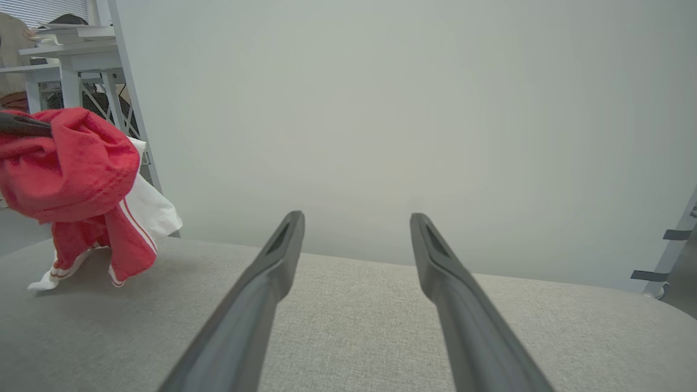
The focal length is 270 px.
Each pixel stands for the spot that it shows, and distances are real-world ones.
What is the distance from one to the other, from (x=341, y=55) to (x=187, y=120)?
417 mm

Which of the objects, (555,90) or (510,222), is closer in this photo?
(555,90)

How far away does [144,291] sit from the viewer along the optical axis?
13.05 inches

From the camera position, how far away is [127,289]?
33.6 cm

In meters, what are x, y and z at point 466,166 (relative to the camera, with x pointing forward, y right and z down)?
(0.505, 0.228, -0.054)

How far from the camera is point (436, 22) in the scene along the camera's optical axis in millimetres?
435

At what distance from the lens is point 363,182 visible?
0.575 metres

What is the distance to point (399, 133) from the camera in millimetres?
517

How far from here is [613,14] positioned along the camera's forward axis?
0.363m

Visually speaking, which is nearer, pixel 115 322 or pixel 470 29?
pixel 115 322

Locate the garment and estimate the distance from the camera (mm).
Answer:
(70,163), 197 mm

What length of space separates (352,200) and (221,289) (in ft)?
1.079

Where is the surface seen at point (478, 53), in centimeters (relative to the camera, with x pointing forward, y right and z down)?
(43.4, 21.8, -23.4)

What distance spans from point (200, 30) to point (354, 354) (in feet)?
2.191

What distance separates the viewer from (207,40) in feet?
1.834

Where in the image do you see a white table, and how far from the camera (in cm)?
(66, 55), 81.6 cm

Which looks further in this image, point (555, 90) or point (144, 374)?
point (555, 90)

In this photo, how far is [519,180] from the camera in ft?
1.601

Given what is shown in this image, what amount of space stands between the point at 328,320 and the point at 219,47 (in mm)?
580
